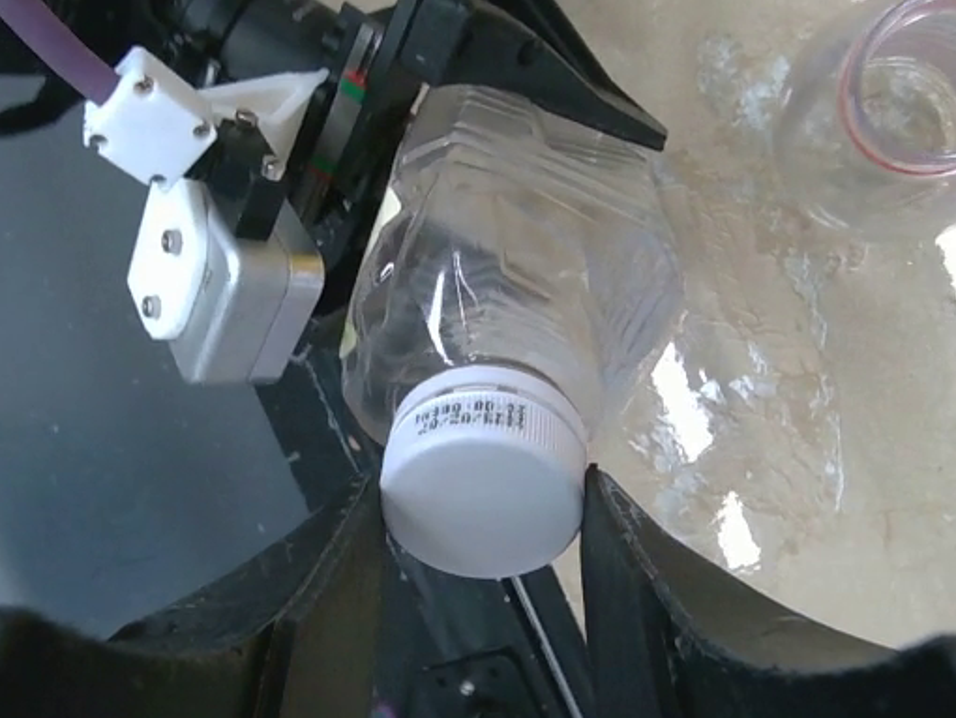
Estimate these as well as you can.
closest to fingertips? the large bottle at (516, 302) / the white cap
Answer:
the white cap
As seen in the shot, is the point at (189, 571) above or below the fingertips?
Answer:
below
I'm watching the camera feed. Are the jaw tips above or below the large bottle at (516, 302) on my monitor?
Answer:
below
